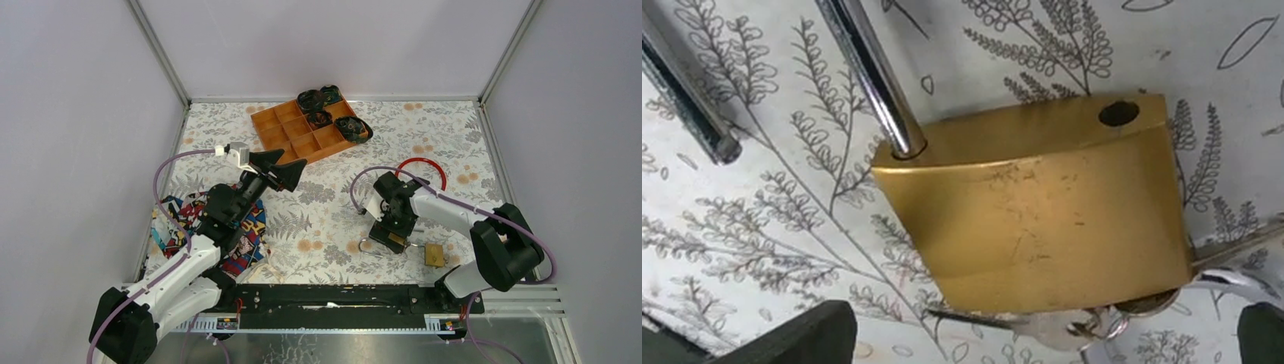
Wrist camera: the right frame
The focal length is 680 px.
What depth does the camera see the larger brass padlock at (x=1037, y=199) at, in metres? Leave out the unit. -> 0.127
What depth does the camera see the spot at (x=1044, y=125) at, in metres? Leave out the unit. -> 0.126
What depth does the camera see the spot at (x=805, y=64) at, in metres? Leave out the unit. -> 0.134
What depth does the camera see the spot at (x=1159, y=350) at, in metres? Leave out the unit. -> 0.186
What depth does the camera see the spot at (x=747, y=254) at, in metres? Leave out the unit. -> 0.178
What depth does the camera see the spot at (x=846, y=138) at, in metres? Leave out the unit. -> 0.145
